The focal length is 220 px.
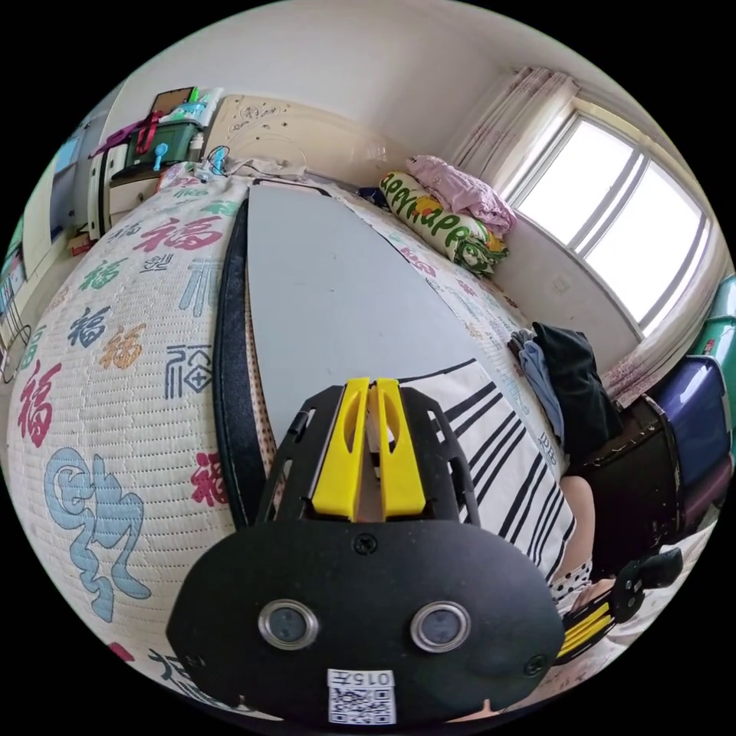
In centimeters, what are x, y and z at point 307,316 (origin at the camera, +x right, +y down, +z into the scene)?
(-10.0, -9.5, 33.3)

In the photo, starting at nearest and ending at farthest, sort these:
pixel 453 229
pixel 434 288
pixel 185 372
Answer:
pixel 185 372 → pixel 434 288 → pixel 453 229

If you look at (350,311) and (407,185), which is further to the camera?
(407,185)

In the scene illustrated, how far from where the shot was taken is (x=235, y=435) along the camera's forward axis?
0.632 ft

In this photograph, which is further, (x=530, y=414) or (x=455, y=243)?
(x=455, y=243)

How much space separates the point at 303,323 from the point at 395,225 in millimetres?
1383

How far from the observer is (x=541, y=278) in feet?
4.09

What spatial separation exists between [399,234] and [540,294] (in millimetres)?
1184

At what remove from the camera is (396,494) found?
2.52 inches

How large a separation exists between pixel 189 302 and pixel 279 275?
172mm

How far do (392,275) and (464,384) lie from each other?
14.47 inches

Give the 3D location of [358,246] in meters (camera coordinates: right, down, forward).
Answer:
(-0.036, -0.408, 0.615)

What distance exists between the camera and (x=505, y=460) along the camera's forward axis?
0.29 metres

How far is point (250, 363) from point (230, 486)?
147 millimetres

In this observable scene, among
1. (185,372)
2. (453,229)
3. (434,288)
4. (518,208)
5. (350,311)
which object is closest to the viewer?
(185,372)

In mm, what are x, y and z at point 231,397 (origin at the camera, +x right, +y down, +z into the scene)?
(-155, 25, 211)

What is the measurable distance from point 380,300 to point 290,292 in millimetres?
197

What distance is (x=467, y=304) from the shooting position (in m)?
0.78

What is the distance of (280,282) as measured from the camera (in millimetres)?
355

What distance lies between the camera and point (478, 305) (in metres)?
0.88

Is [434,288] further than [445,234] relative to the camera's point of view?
No

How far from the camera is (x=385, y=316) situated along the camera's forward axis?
427 millimetres

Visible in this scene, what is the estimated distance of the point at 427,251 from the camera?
3.724ft
